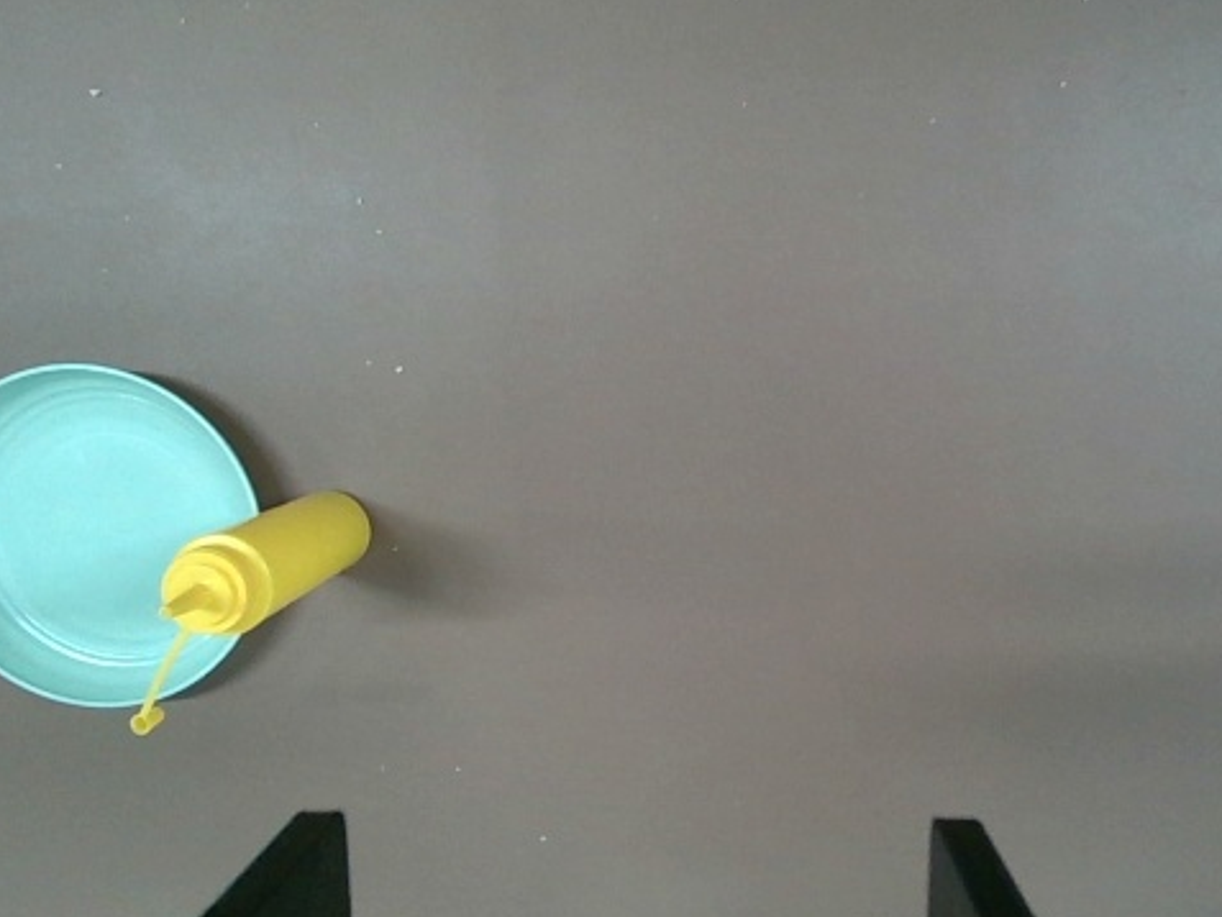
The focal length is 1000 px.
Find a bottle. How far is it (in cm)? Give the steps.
Pixel: (242, 572)
Edges: (247, 521), (281, 607)
Apparent span = √((281 − 247)² + (607 − 521)²) = 92 px
Physical span ≈ 4.3 cm
Distance = focal length × physical span ÷ apparent span = 1000 × 4.3 ÷ 92 = 46.7 cm
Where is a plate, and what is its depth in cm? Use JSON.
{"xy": [67, 482], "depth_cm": 57.0}
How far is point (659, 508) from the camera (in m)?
0.570
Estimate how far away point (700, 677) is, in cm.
58.6
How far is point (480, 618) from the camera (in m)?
0.583
